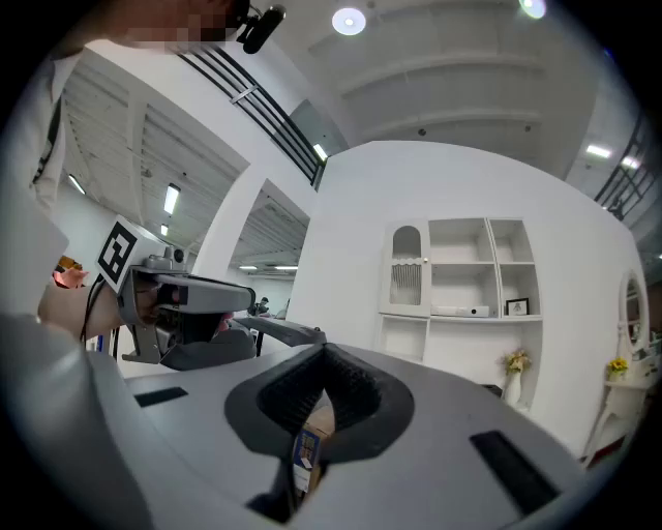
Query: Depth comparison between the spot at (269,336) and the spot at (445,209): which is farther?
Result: the spot at (445,209)
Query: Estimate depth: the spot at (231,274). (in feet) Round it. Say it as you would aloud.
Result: eighteen feet
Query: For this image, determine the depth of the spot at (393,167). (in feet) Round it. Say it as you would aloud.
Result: five feet
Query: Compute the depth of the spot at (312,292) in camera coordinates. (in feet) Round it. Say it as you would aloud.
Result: five feet
